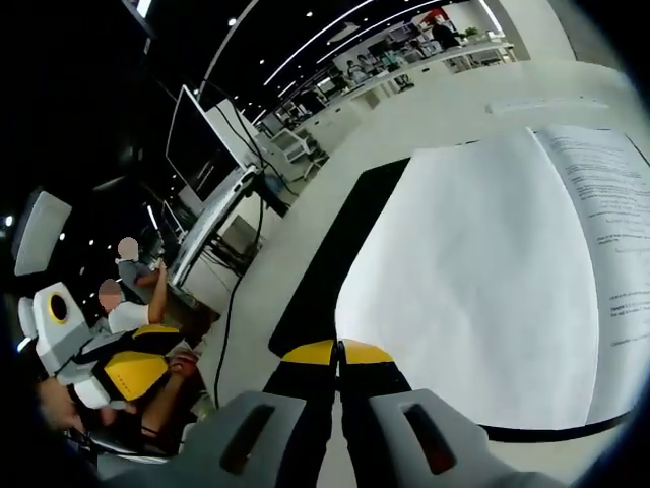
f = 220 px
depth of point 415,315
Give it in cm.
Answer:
Roughly 14.0 cm.
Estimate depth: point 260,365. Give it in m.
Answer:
Roughly 0.205 m.
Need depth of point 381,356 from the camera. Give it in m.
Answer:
Roughly 0.091 m.
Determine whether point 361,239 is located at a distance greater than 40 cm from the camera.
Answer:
No.
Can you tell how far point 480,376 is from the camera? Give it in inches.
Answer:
Roughly 3.3 in.
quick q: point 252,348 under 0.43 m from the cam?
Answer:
Yes.
